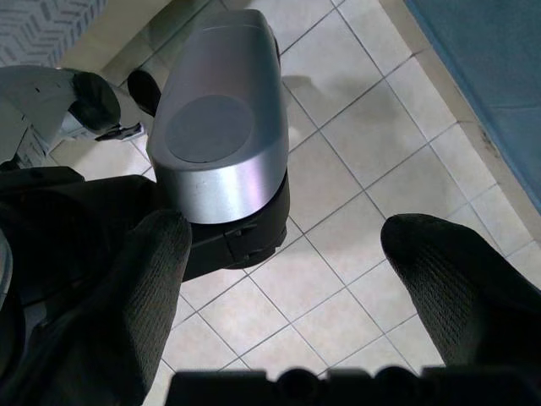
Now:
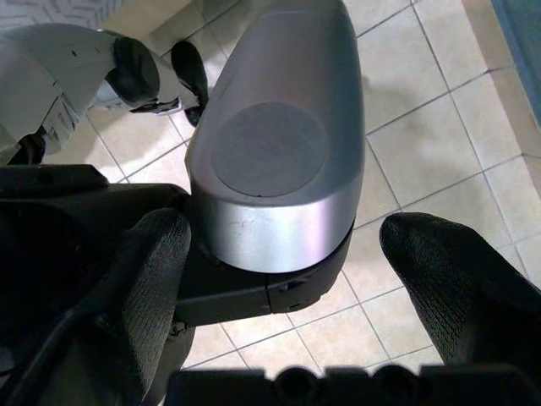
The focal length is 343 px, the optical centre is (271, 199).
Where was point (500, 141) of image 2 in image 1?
[436, 114]
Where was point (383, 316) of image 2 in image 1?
[369, 294]
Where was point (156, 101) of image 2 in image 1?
[119, 127]
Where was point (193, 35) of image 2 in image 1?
[144, 64]
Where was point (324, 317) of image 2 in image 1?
[315, 307]
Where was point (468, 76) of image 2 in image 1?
[397, 61]
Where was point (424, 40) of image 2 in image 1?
[353, 36]
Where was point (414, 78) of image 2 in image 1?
[351, 71]
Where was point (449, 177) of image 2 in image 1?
[400, 153]
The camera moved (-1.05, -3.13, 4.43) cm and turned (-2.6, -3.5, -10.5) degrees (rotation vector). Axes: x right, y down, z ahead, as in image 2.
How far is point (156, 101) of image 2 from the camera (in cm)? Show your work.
Match in image 1: (119, 127)
Lens distortion: small
With the camera's turn undone = (119, 127) rotated by (2.6, 3.5, 10.5) degrees = (158, 88)
Shift in y = 88 - 101 = -13 px
Pixels from centre = 88 - 199 = -111 px
Depth = (focal length * move down - pixels from centre * move ahead) / shift = (343 * (-3.13) - (-111) * 4.43) / (-13) = (-1073.59 - (-491.73)) / (-13) = -581.86 / (-13) = 44.8 cm
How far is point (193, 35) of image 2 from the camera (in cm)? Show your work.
Match in image 1: (144, 64)
Lens distortion: small
With the camera's turn undone = (144, 64) rotated by (2.6, 3.5, 10.5) degrees = (193, 29)
Shift in y = 29 - 35 = -6 px, too small to triangulate
Estimated depth: about 65.6 cm
